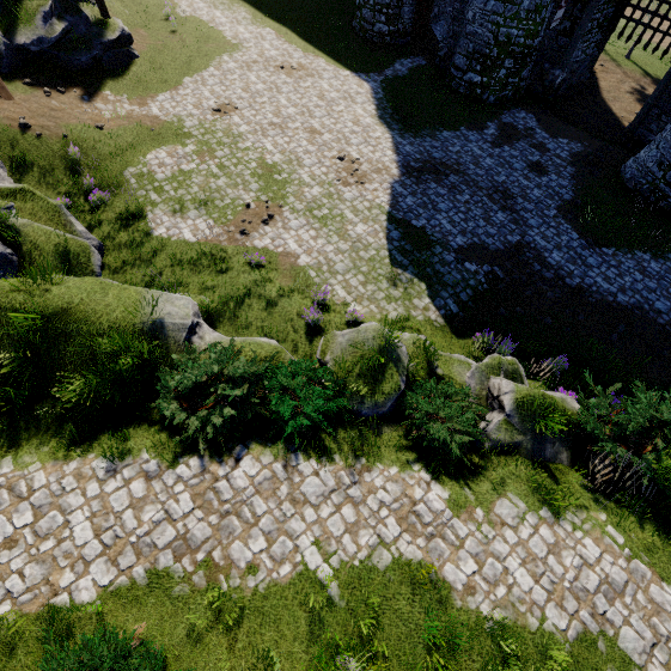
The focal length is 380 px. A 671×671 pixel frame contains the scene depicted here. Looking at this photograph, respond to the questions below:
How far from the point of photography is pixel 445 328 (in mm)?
12795

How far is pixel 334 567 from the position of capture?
6970mm

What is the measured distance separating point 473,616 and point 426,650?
0.99 meters

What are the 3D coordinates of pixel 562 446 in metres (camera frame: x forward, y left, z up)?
(8.94, -5.33, -2.59)

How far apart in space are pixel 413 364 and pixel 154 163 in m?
14.1

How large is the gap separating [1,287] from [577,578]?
1285 centimetres

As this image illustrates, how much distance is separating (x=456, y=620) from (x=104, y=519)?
21.0ft

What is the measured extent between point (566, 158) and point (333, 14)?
1892 centimetres

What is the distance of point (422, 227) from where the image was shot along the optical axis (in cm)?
1495

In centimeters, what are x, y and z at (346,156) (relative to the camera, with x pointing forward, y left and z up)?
(1714, -50, 813)

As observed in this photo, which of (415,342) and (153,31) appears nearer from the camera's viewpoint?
(415,342)

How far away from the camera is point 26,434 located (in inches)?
296

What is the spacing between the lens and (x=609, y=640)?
22.3 feet

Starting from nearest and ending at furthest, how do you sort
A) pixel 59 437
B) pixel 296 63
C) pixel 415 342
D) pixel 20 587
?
pixel 20 587
pixel 59 437
pixel 415 342
pixel 296 63

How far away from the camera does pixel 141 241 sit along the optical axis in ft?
45.7

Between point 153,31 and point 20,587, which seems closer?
point 20,587

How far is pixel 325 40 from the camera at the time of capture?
77.8ft

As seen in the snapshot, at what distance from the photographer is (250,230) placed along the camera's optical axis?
14462mm

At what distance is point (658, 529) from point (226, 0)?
35.2 m

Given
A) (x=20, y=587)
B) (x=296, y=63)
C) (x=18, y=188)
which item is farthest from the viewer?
(x=296, y=63)

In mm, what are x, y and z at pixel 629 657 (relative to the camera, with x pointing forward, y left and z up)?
(6685, -5123, -5586)

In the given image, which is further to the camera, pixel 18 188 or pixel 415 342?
pixel 18 188

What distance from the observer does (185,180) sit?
15.8 metres
